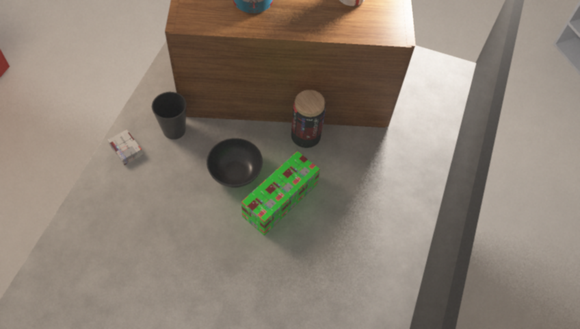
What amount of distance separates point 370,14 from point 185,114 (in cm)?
46.8

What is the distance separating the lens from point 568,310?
216.5cm

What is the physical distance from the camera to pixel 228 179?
1348mm

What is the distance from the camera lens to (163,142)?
1.396 metres

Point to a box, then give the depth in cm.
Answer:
(125, 147), 135.7 cm

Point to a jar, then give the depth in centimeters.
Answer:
[308,118], 130.1 centimeters

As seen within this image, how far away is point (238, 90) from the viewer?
4.401 ft

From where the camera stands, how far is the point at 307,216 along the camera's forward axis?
1.312 metres

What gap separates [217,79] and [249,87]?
0.245 ft

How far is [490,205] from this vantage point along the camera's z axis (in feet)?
7.799

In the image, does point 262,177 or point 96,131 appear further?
point 96,131

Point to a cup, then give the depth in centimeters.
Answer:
(168, 110), 139.2 centimeters

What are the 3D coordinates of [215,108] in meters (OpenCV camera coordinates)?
(-0.179, -0.133, 1.405)

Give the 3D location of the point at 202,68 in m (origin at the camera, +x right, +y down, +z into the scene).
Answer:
(-0.190, -0.210, 1.280)

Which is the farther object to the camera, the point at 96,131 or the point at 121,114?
the point at 96,131

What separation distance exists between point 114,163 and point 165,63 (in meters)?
0.317

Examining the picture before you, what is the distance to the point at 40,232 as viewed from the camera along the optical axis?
7.304 feet

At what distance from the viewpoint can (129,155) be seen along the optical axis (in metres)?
1.346

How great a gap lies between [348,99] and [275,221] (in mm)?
331

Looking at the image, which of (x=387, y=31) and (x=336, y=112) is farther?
(x=336, y=112)
